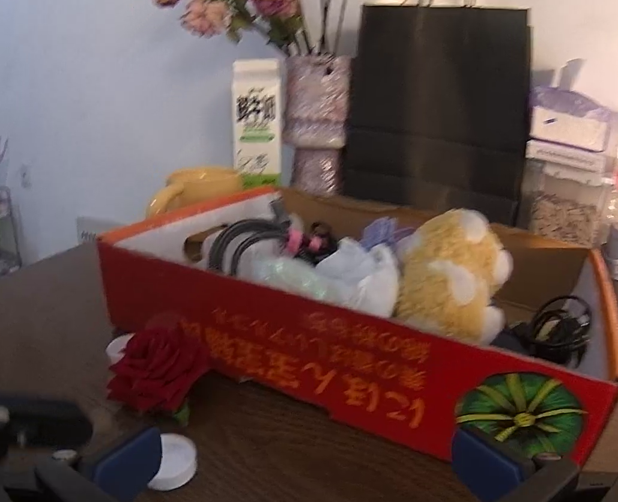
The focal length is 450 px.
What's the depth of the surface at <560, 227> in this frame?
52.4 centimetres

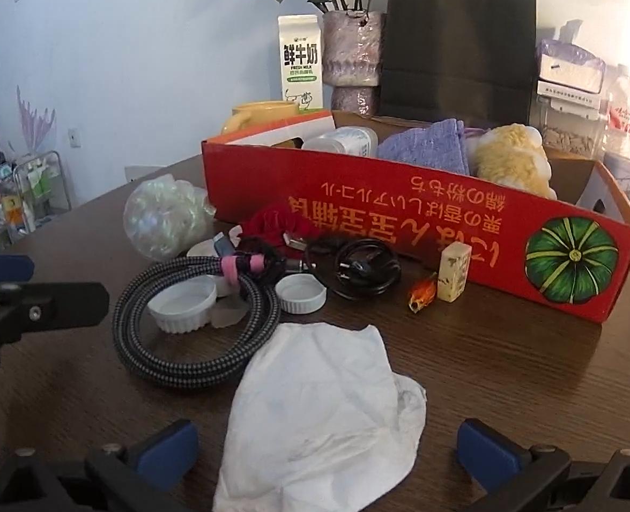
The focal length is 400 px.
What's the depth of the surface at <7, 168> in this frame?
155.0 centimetres

